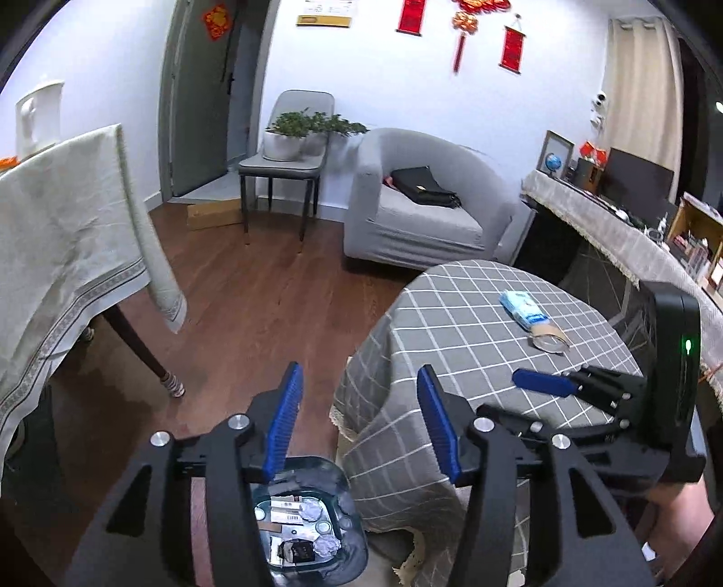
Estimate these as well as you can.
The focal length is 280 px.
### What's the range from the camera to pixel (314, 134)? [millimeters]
Roughly 1293 millimeters.

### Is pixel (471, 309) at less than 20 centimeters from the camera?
No.

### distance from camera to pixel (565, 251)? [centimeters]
141.1 centimeters from the camera.

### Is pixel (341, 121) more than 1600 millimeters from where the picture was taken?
No.

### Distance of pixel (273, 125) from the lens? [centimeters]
I'd say 112.5 centimeters.

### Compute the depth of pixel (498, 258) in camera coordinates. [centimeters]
Its depth is about 171.5 centimeters.

